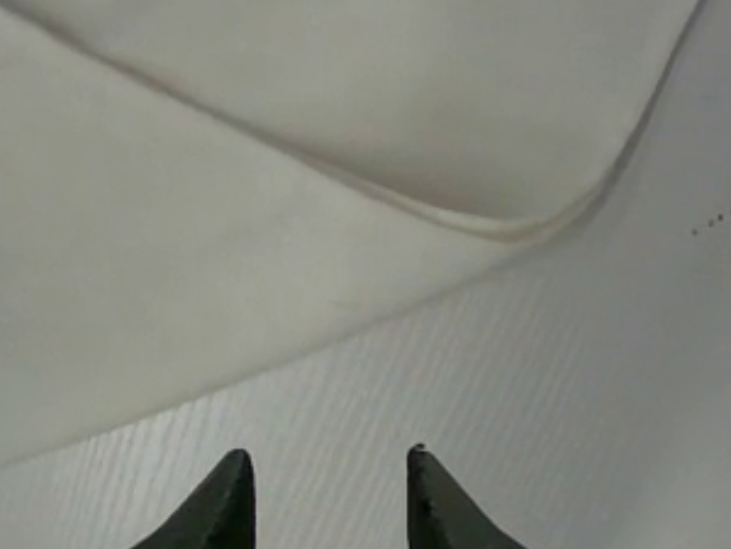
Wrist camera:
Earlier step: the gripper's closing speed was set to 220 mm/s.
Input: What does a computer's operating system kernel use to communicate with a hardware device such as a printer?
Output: A device driver.
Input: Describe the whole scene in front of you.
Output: A pale, off-white sheet of soft-looking material lies on a light grey surface, with a curved fold across it. The surface has faint parallel lines and a few small dark specks on the right. The two dark tips of your gripper are visible at the bottom, with nothing held between them.
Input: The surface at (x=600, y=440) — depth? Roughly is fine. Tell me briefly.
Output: 0.30 m.
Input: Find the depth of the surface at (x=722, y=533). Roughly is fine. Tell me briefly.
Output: 0.29 m from the camera.
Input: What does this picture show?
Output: It shows an off-white folded sheet, possibly cloth, on a light surface, with your two dark gripper tips at the bottom edge.
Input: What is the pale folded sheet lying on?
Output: It is lying on a light-coloured surface with a fine striped texture.
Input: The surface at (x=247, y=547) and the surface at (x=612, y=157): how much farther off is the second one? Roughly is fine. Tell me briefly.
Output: By about 0.16 m.
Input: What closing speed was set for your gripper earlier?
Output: The closing speed was set to 220 mm/s.
